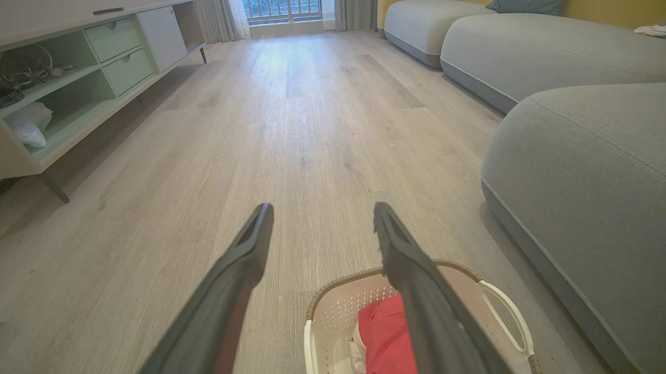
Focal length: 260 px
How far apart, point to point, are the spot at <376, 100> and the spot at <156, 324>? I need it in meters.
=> 1.309 m.
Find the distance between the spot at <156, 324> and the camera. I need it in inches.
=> 21.5 in.
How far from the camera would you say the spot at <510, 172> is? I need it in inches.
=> 21.8 in.
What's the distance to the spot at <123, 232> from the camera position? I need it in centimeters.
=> 75.3 cm.
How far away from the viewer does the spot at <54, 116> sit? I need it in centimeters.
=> 100.1 cm.
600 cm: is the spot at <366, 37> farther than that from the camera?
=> No.
